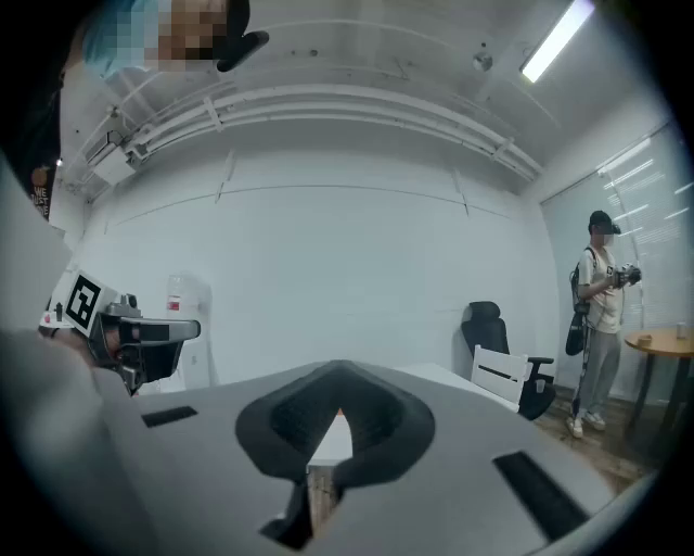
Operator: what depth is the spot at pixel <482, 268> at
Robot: The camera is 132.1 cm from the spot at pixel <482, 268>.
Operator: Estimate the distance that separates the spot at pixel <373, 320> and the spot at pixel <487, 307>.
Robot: Estimated: 101.6 cm.
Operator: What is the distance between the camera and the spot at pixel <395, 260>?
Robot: Approximately 125.4 cm.
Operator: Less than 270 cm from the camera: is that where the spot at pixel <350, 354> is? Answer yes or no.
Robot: yes
